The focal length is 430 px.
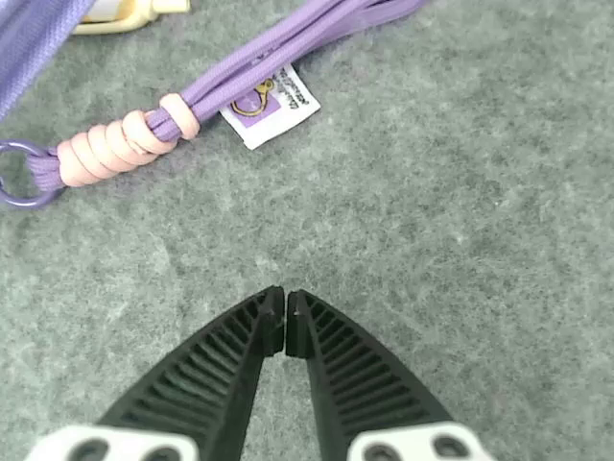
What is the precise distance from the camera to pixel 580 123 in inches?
5.85

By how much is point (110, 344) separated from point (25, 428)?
1.48 inches

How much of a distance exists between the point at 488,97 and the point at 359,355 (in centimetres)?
10.2

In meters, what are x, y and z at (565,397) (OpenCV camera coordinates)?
(0.078, 0.052, 0.137)

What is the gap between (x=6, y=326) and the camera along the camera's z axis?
14.2 centimetres

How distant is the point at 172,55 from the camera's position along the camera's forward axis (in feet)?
0.51

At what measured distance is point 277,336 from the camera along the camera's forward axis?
0.391 feet

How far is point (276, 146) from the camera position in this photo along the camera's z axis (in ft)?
0.49

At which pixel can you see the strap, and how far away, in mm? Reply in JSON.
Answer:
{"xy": [240, 71], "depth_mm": 141}

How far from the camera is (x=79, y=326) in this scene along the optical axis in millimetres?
141

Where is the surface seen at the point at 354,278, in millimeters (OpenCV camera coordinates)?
(12, 15, 142)

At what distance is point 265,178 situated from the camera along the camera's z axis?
0.484ft

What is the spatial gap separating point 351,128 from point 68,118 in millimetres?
99

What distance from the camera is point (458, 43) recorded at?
153 mm

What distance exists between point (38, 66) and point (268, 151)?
2.82 inches
